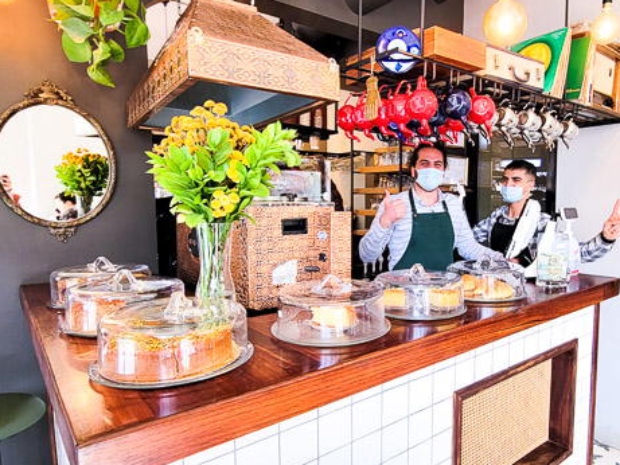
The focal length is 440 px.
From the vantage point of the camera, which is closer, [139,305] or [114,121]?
[139,305]

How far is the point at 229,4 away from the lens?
1590 millimetres

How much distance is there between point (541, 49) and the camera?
2156 millimetres

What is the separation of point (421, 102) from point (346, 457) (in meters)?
1.35

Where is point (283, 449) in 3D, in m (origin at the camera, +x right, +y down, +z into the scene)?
(-0.05, 0.49, 1.01)

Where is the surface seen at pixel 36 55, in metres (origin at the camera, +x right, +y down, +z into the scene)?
(-1.15, -0.76, 2.17)

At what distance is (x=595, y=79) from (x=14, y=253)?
3.05 metres

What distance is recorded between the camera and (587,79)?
7.25 feet

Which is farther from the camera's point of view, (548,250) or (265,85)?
(548,250)

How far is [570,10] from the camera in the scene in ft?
9.27

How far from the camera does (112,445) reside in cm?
75

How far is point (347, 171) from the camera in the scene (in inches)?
214

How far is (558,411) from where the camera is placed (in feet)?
6.03

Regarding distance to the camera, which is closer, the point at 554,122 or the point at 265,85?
the point at 265,85

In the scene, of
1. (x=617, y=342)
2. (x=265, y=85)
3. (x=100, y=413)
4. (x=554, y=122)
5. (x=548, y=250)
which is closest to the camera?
(x=100, y=413)

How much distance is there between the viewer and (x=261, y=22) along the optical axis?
159 cm

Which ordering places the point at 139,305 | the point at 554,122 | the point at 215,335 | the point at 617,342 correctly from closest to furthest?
the point at 215,335
the point at 139,305
the point at 554,122
the point at 617,342

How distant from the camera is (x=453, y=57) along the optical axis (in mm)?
1753

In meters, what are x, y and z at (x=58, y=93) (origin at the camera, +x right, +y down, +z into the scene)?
(-1.08, -0.61, 2.20)

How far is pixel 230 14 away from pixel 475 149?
266 cm

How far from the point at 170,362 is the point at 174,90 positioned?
912 mm

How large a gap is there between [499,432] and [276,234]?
118 centimetres

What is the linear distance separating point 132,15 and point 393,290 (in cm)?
134
